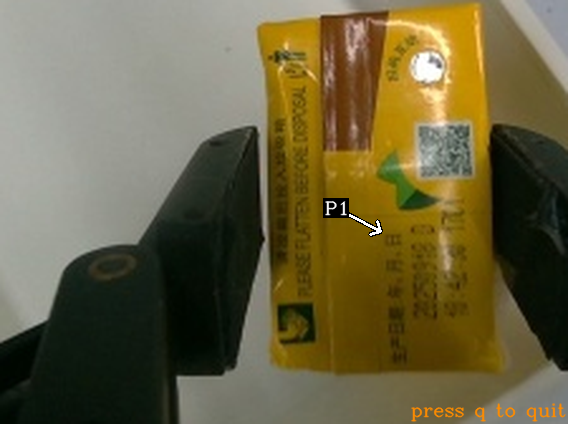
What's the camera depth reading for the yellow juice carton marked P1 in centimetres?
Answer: The yellow juice carton marked P1 is at a depth of 9.4 cm.
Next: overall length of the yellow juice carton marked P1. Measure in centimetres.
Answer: The actual length of the yellow juice carton marked P1 is close to 6.6 cm.
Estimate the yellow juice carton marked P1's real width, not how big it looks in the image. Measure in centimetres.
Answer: The yellow juice carton marked P1 is roughly 3.9 cm across.
